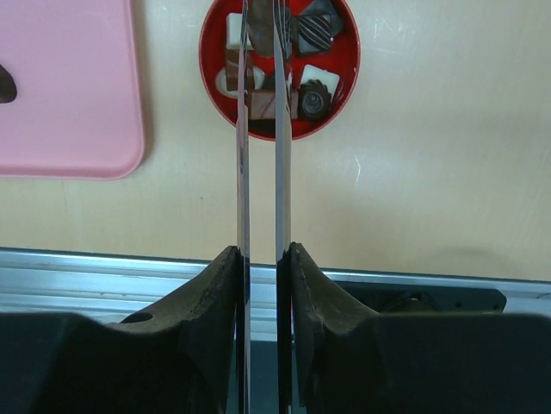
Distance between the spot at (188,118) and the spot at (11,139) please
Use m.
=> 0.145
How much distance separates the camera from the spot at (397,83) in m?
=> 0.268
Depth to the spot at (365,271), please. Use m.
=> 0.332
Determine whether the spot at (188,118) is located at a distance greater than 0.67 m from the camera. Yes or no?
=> no
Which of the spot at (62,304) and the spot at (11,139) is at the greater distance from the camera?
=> spot at (62,304)
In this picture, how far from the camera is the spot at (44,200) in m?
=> 0.296
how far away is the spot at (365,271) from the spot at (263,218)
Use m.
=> 0.114
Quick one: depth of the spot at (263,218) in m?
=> 0.308
